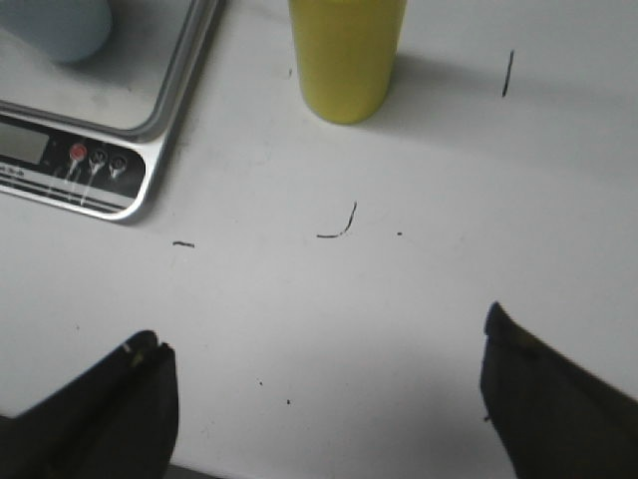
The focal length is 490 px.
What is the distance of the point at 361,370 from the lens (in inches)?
12.39

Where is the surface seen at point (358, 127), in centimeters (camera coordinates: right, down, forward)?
(3.0, -7.1, 34.8)

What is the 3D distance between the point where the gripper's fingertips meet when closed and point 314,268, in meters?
0.212

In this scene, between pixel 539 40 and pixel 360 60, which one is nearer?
pixel 360 60

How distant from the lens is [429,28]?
14.29 inches

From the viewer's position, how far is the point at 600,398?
0.079m

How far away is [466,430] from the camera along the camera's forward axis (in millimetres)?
306

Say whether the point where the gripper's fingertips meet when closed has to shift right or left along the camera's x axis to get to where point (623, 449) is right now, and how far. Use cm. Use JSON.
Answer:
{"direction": "right", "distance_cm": 3.8}

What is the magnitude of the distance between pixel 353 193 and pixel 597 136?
0.172m

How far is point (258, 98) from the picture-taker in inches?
13.98

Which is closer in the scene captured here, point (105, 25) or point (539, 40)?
point (105, 25)

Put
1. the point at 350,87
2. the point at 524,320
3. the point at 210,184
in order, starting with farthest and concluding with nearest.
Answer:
the point at 210,184 → the point at 524,320 → the point at 350,87

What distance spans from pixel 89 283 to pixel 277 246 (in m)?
0.128

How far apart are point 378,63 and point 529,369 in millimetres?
222

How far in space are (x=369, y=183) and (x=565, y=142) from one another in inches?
5.41

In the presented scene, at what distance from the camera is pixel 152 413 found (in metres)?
0.102

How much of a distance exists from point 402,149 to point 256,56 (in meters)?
0.127

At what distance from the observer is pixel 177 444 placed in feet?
1.015

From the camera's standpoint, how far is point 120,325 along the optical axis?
32.5 centimetres

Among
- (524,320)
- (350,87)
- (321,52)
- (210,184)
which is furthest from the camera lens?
(210,184)

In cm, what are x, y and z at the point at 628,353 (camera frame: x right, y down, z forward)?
(19.6, 7.9, 31.0)

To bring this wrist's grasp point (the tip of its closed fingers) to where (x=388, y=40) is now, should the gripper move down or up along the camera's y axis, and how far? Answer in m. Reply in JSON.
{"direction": "up", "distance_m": 0.131}

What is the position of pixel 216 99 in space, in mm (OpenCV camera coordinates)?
(-72, -93, 356)

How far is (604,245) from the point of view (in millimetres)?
325

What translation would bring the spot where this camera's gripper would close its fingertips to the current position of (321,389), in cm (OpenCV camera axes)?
(0.1, 7.1, 19.7)

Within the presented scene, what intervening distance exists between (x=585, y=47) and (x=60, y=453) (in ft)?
1.312

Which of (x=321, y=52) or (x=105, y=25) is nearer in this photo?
(x=321, y=52)
